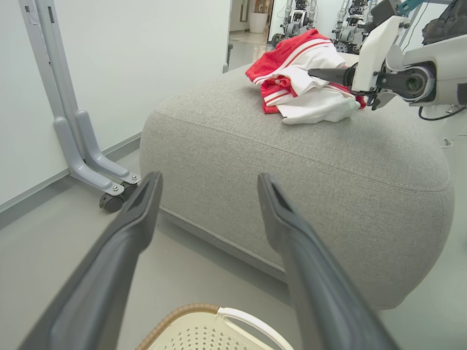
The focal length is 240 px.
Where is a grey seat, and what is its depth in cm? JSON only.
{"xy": [305, 161], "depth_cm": 34.7}
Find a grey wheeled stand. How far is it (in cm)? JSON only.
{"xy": [86, 155], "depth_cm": 74.5}
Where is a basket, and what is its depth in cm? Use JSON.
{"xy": [227, 316], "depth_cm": 32.9}
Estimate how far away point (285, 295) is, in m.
0.504
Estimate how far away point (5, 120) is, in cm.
53.6
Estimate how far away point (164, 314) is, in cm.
46.2
